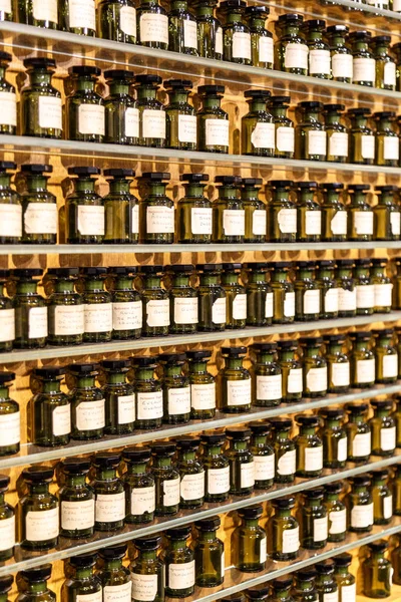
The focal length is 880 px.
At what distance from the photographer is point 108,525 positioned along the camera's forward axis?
2090 millimetres

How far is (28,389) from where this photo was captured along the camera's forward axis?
85.4 inches

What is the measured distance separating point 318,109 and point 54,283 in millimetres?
968

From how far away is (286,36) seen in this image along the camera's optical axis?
2402 mm

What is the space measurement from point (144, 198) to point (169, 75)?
1.18 feet

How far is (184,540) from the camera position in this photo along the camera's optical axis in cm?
225

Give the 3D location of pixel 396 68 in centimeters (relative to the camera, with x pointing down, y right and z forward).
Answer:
(-73, 62, 278)

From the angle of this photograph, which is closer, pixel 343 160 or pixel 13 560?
pixel 13 560

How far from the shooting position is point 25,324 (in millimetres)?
1921

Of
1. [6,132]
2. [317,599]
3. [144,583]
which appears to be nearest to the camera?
[6,132]

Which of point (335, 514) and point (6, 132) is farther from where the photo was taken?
point (335, 514)

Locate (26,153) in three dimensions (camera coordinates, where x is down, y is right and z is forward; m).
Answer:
(-0.34, -0.40, 2.06)

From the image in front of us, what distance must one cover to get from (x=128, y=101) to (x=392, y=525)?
1.60 meters

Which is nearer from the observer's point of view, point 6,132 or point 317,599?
point 6,132

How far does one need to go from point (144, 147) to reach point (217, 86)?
0.32 m

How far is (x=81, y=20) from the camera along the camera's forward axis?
1.95m

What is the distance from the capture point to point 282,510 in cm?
248

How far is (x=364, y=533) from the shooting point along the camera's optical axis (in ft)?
8.92

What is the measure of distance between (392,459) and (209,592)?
791mm

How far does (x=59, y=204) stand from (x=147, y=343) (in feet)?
1.38

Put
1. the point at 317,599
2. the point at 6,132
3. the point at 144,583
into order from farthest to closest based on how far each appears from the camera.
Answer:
the point at 317,599 > the point at 144,583 > the point at 6,132

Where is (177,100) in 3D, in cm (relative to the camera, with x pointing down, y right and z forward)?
(-49, -6, 218)

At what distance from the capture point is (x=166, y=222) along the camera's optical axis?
2.14m
